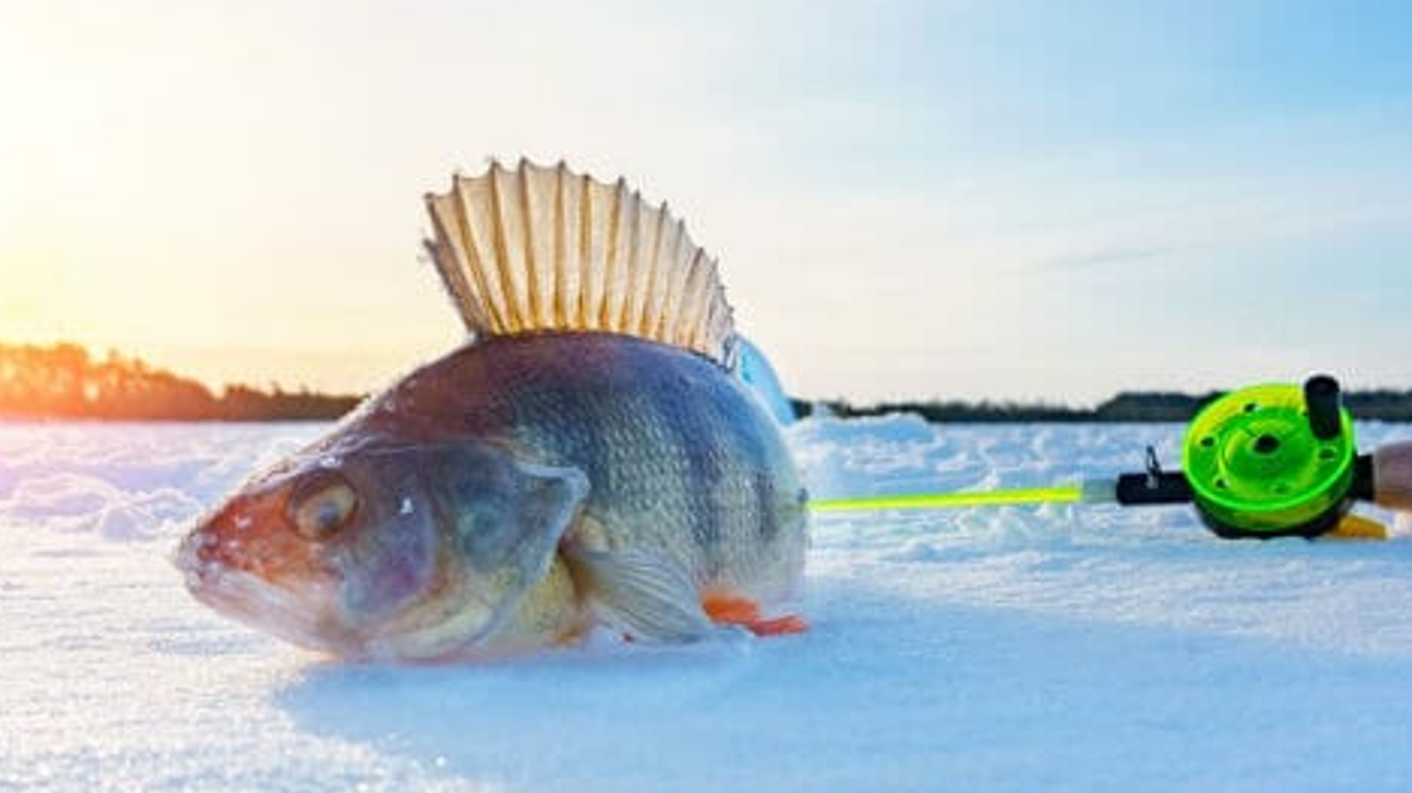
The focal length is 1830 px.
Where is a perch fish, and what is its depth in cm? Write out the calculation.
Location: (532, 453)
Opposite edges: (230, 616), (737, 345)
Apparent span = √((737 - 230)² + (616 - 345)²) = 575 px
Real span ≈ 14.1 cm
Depth = focal length × real span / apparent span = 1830 × 14.1 / 575 = 44.9 cm
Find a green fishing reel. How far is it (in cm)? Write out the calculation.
Location: (1262, 462)
Opposite edges: (1117, 496), (1356, 441)
Apparent span = √((1356 - 1117)² + (496 - 441)²) = 245 px
Real span ≈ 8.9 cm
Depth = focal length × real span / apparent span = 1830 × 8.9 / 245 = 66.5 cm
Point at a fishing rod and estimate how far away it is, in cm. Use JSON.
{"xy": [1301, 471], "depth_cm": 66.2}
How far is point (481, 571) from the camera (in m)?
0.419
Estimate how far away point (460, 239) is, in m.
0.498
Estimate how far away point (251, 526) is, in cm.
41.1
